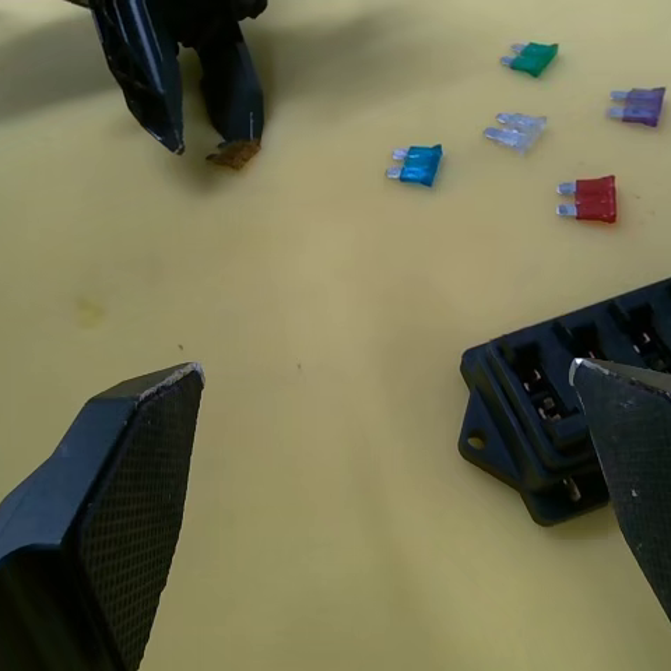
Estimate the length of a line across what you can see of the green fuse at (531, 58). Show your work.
Real size ≈ 2.2 cm
Endpoints: (502, 57), (551, 60)
Size in the image = sqrt((551 - 502)^2 + (60 - 57)^2) = 49 px
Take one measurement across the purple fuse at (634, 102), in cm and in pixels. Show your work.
Real size ≈ 1.9 cm
Endpoints: (611, 98), (660, 107)
Size in the image = sqrt((660 - 611)^2 + (107 - 98)^2) = 50 px
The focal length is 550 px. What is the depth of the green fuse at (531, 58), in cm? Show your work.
Distance from the camera = focal length * real size / size in the image = 550 * 2.2 / 49 = 24.7 cm
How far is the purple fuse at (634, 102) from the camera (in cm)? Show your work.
Distance from the camera = focal length * real size / size in the image = 550 * 1.9 / 50 = 20.9 cm
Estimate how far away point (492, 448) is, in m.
0.142
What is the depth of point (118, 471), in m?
0.066
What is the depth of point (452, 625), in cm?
13.0
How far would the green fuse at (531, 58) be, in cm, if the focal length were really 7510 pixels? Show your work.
Distance from the camera = focal length * real size / size in the image = 7510 * 2.2 / 49 = 337.2 cm
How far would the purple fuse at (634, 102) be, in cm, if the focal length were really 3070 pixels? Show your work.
Distance from the camera = focal length * real size / size in the image = 3070 * 1.9 / 50 = 116.7 cm
